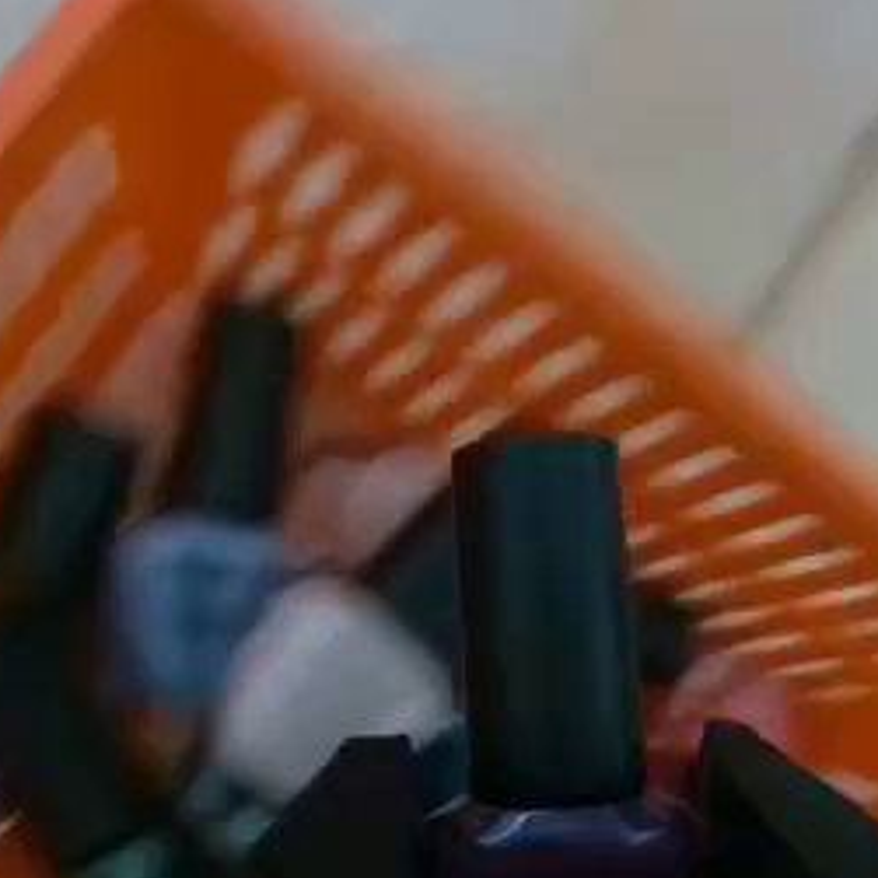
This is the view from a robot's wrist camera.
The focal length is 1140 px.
**Lowering the maximum range of a depth filter until one of the cap @ (x=547, y=666) or the purple nail polish bottle @ (x=197, y=554) is dropped, which goes first?**
the purple nail polish bottle

**Does the purple nail polish bottle @ (x=197, y=554) come before or after the image centre in a left-to-right scan?**
before

**If the purple nail polish bottle @ (x=197, y=554) had to be moved to sit on the centre marker, should it go left or right?**
right

**If the purple nail polish bottle @ (x=197, y=554) were perfectly sharp in this shot, would any blur on the cap @ (x=547, y=666) come from it being behind the focus or in front of the focus?**
in front of the focus

